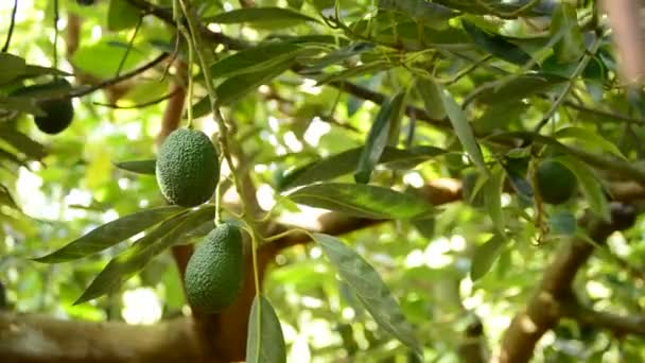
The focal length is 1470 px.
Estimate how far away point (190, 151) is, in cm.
144.0
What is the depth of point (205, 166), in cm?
143.7
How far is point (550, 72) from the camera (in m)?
1.64
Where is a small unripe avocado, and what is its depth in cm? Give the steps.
Pixel: (215, 270)
Edges: (203, 311), (230, 224)
Size in pixels = √((230 - 203)² + (311 - 224)²) = 91 px
Actual size ≈ 8.9 cm
Distance = focal length × actual size / size in pixels = 1470 × 8.9 / 91 = 143.8 cm
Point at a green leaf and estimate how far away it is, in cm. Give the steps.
Pixel: (351, 161)
Edges: (285, 176), (442, 149)
Size in pixels = √((442 - 285)² + (176 - 149)²) = 159 px
Actual size ≈ 19.8 cm
Distance = focal length × actual size / size in pixels = 1470 × 19.8 / 159 = 183.1 cm
